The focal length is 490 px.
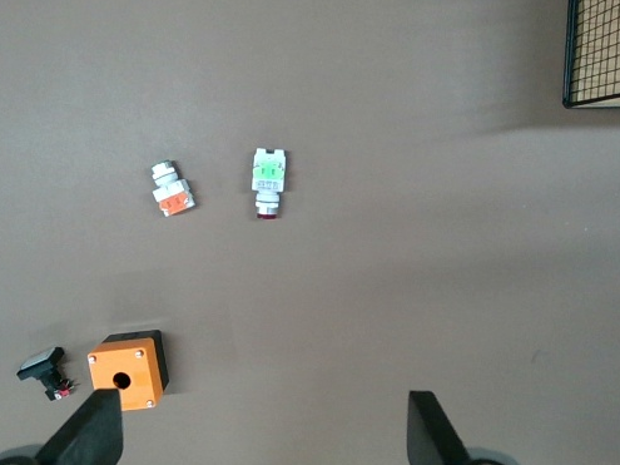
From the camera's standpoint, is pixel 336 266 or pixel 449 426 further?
pixel 336 266

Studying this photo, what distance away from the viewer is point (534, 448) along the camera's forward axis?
2.184 ft

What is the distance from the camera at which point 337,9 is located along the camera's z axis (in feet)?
1.896

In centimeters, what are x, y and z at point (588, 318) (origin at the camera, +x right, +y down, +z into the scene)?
(36.3, 11.3, 64.0)

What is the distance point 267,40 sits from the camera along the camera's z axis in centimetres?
58.1

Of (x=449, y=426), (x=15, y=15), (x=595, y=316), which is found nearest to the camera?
(x=449, y=426)

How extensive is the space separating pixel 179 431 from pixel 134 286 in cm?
21.0

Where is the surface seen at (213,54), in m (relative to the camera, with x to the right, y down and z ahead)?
(-0.116, -0.215, 0.582)

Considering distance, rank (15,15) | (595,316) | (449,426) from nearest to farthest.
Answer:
(449,426)
(15,15)
(595,316)

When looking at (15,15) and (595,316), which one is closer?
(15,15)

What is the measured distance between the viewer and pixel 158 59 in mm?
581

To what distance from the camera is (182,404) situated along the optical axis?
646mm

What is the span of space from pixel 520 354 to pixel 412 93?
0.367 meters

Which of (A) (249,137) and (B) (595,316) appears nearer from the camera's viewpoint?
(A) (249,137)

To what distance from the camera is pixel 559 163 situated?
610 millimetres

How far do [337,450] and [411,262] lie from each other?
0.277 m

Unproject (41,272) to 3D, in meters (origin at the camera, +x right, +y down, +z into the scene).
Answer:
(-0.347, 0.052, 0.615)

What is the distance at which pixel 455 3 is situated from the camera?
0.580m

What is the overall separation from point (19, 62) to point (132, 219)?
0.763 ft

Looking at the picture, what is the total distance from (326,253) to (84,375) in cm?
36.2

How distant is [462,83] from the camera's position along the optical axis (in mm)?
594

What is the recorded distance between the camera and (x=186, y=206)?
582mm

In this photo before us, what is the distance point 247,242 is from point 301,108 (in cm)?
17.9
